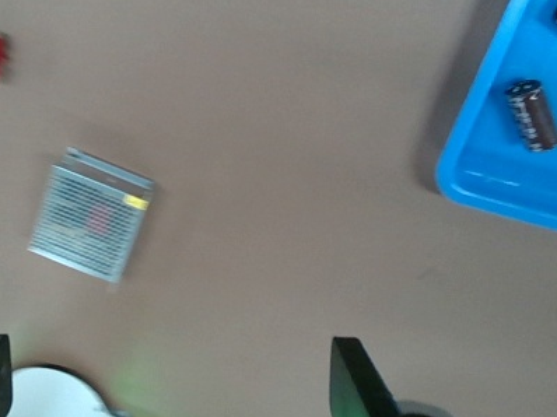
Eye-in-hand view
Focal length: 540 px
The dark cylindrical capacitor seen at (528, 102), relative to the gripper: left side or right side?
right
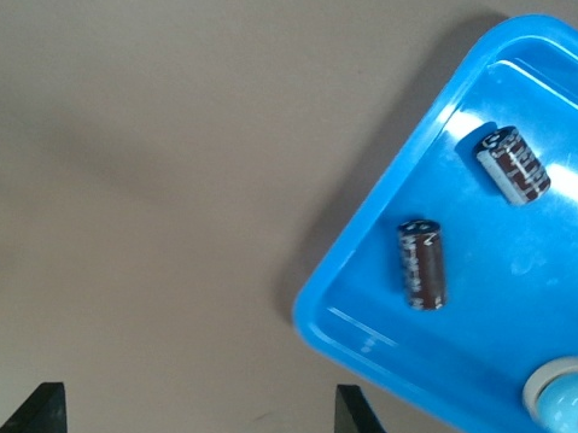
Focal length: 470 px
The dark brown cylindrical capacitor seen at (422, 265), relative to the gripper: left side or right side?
right
